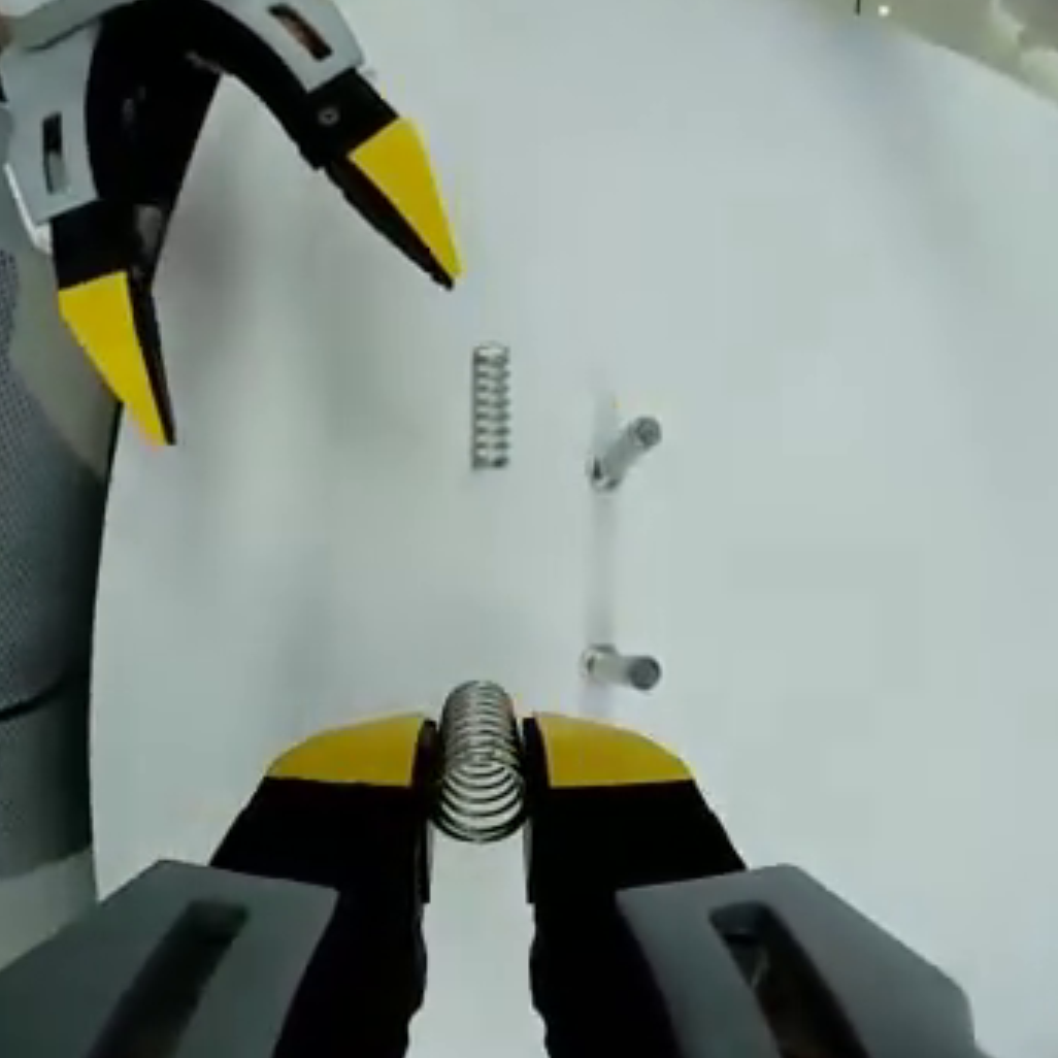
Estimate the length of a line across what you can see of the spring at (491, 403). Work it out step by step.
Physical size ≈ 5.5 cm
Endpoints: (491, 344), (491, 468)
Size in the image = 468 - 344 = 124 px
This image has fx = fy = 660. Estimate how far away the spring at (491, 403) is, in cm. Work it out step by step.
Distance = focal length × physical size / size in the image = 660 × 5.5 / 124 = 29.3 cm
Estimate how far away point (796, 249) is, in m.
0.310
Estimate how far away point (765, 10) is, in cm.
37.9
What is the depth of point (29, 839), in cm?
20.3
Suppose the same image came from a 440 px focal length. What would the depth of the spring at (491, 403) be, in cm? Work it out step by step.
Distance = focal length × physical size / size in the image = 440 × 5.5 / 124 = 19.5 cm
